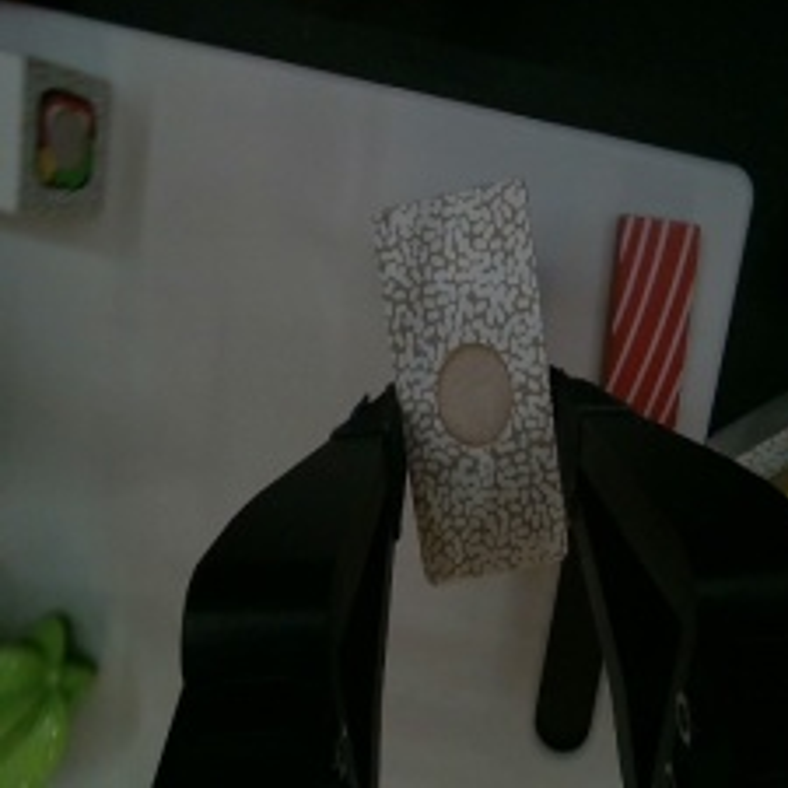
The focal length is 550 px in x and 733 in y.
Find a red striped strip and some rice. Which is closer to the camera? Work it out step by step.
Red striped strip: pixel (656, 299), depth ≈ 18.9 cm
Rice: pixel (467, 383), depth ≈ 12.6 cm
Comparison: 12.6 < 18.9
Answer: rice
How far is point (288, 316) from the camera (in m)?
0.211
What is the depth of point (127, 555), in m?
0.232
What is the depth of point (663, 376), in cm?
19.1
